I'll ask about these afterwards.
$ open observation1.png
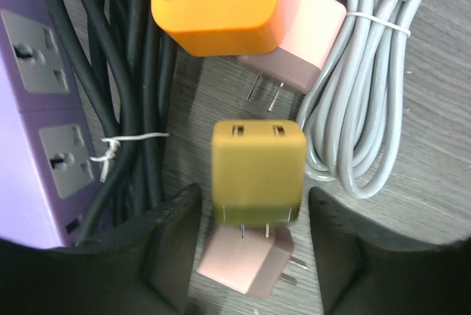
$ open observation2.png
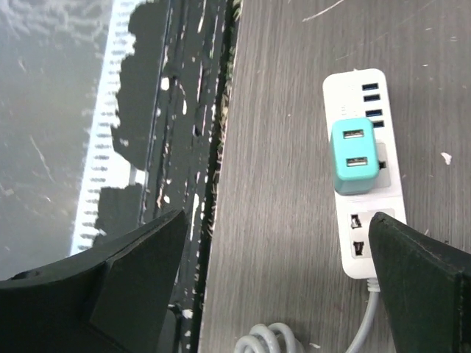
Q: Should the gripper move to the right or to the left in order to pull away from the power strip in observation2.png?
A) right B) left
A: B)
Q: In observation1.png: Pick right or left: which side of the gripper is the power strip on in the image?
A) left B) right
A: A)
